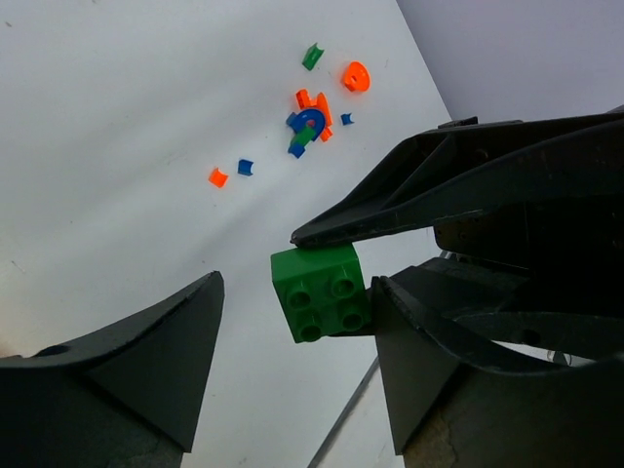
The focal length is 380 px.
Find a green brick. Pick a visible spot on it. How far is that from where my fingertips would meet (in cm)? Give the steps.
Where the fingertips would meet: pixel (295, 281), depth: about 14.9 cm
Green brick: pixel (317, 283), depth: about 13.6 cm
Forward = object depth - fingertip depth = 13.6 - 14.9 = -1.3 cm
Right of the fingertips: about 0.8 cm
Down from the fingertips: about -0.1 cm
Total distance = sqrt(forward^2 + right^2 + down^2) = sqrt((-1.3)^2 + 0.8^2 + (-0.1)^2) = 1.5 cm
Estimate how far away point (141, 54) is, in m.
0.394
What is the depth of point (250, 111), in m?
0.472
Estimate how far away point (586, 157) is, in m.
0.108
